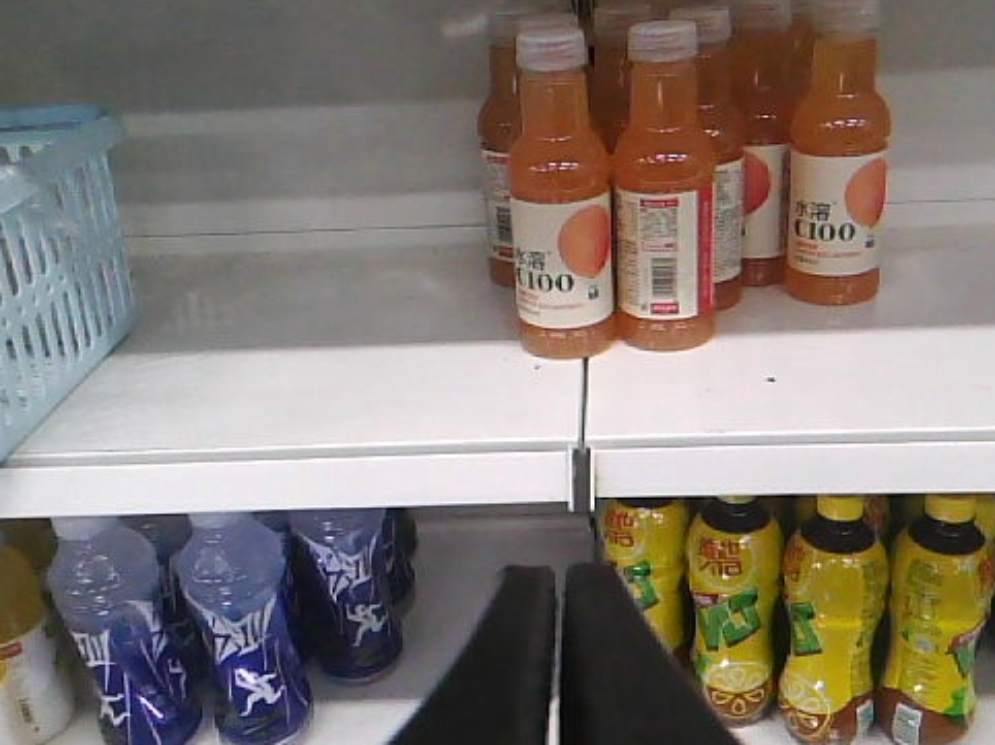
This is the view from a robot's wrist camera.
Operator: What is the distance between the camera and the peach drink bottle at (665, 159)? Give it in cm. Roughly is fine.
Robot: 61
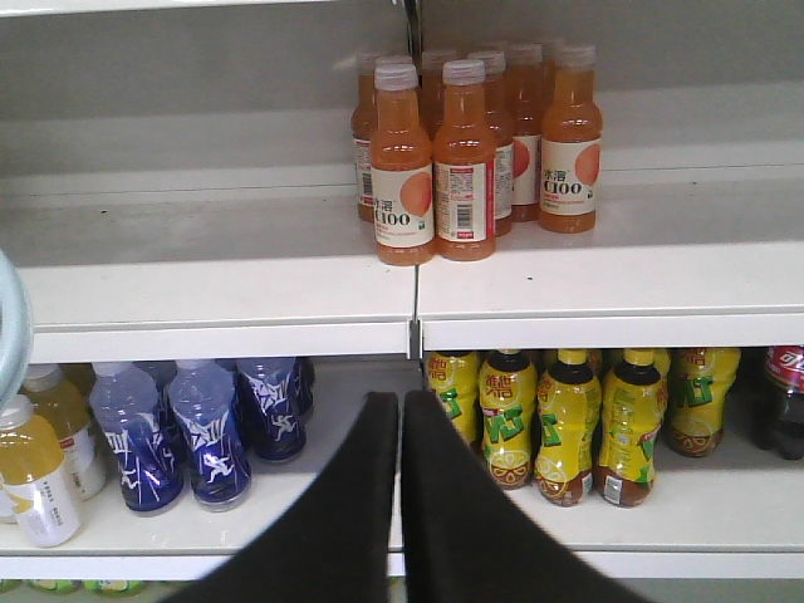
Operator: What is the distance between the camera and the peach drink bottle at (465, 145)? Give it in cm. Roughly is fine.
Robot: 60
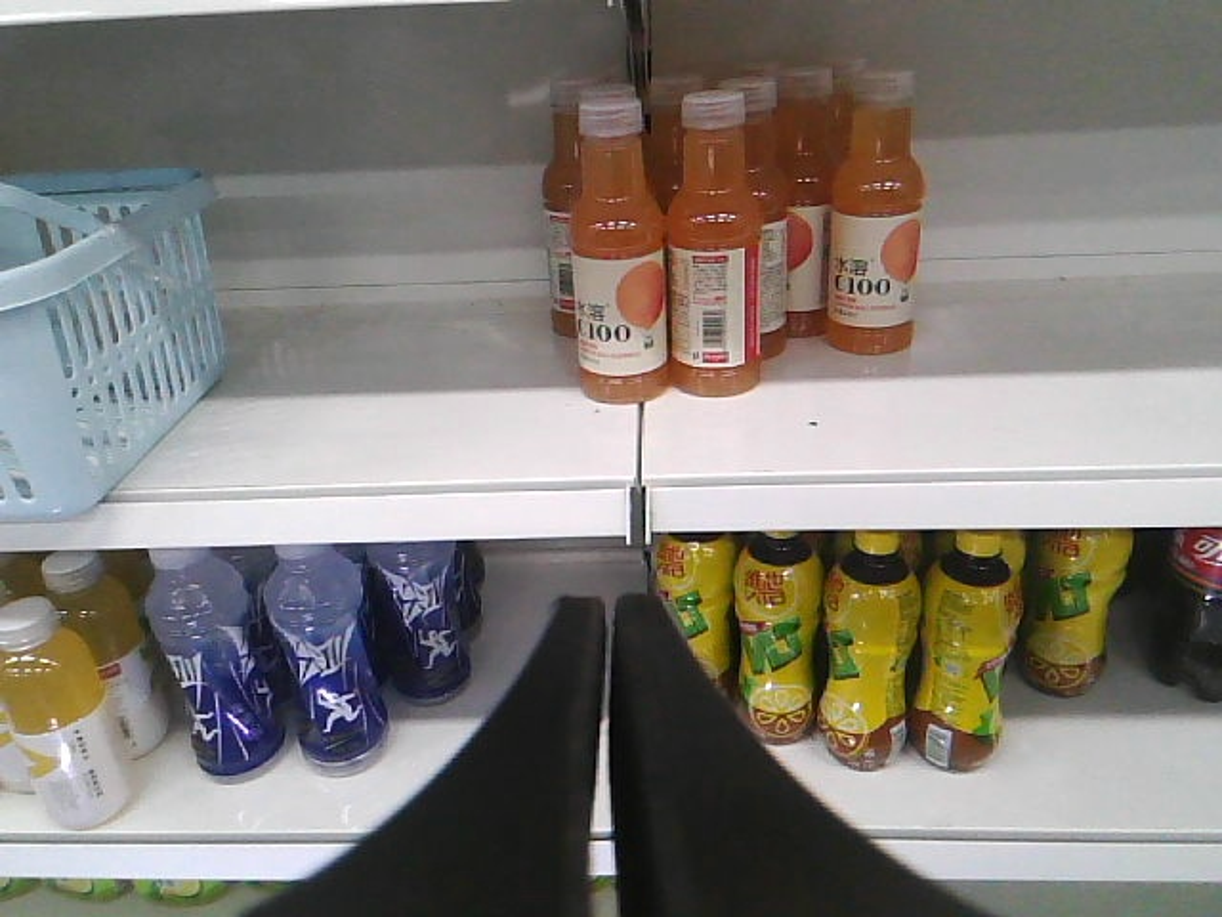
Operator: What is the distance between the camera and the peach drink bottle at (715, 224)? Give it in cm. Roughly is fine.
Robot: 60
